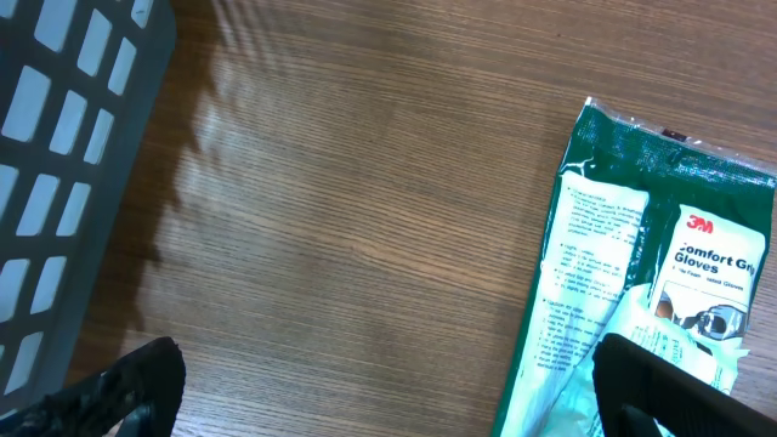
[request] What's the distance from my viewpoint to the green glove package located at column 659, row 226 (mm)? Roughly is fine. Number only.
[reply] 231
[request] What's the distance from my viewpoint to the grey plastic basket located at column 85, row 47 (mm)? Roughly is fine. Number only.
[reply] 165
[request] For the fingers to point straight at the grey plastic basket, how much horizontal and vertical travel is needed (mm)? Roughly is fine.
[reply] left 128, then up 65
